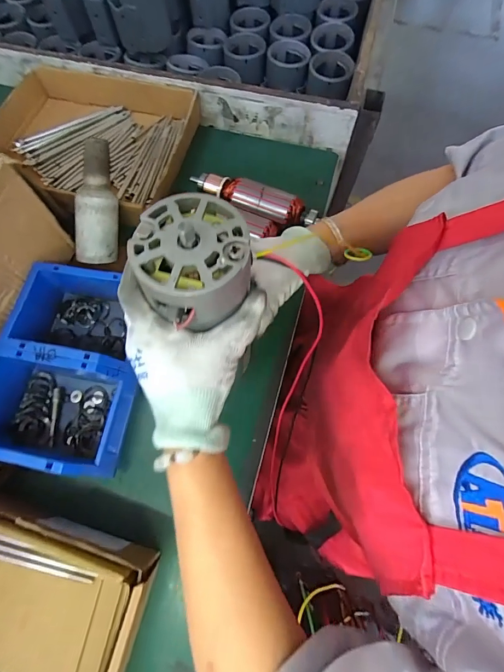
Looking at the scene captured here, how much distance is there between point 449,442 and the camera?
8.12 inches

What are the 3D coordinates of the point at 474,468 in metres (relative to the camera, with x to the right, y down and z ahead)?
(0.106, 0.061, 0.192)

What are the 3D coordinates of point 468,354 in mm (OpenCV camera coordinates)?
(126, 9, 226)

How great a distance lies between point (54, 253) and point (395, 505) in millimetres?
458

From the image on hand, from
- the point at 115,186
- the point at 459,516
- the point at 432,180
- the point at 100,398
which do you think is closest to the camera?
the point at 459,516

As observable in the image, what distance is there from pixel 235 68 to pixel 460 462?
2.377ft

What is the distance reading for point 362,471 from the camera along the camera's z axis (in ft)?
0.826

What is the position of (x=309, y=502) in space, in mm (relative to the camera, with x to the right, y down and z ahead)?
(67, 198, 481)

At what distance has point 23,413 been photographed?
43.8 cm

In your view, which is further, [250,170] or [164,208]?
[250,170]

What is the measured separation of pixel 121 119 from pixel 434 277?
56.4 cm

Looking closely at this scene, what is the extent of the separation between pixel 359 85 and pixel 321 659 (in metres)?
0.646

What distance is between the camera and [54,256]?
1.508 ft

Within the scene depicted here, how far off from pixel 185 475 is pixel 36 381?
286 millimetres

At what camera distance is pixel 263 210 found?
0.492m

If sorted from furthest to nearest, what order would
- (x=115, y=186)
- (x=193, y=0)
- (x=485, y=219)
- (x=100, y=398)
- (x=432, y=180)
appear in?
(x=193, y=0), (x=115, y=186), (x=100, y=398), (x=432, y=180), (x=485, y=219)

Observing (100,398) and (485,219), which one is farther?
(100,398)

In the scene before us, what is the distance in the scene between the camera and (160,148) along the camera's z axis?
55.2 cm

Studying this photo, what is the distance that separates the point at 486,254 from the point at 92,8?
764mm

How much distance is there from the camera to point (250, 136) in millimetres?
584

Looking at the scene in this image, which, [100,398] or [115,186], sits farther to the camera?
[115,186]

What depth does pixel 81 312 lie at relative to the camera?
47.2 cm

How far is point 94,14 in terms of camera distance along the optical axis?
1.897 feet
